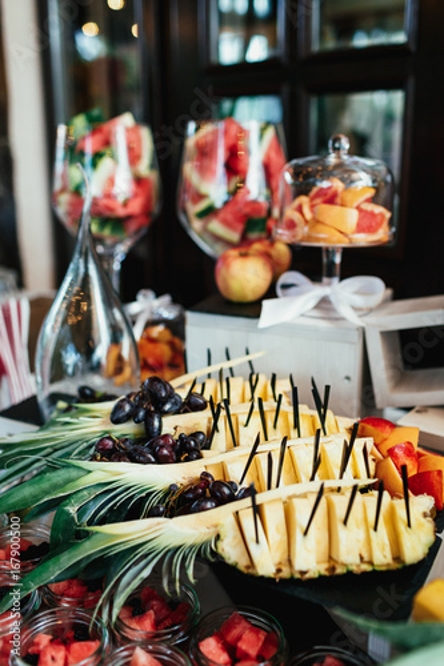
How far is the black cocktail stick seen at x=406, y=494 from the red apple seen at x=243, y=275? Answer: around 0.49 m
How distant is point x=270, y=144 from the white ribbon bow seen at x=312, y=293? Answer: around 0.26 m
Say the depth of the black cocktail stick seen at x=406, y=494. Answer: around 0.93 m
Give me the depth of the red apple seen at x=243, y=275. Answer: around 1.34 m
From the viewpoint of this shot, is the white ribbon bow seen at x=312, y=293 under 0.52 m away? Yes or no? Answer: no
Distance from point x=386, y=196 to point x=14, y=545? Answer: around 0.64 m
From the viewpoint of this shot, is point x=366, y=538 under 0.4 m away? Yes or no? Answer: no
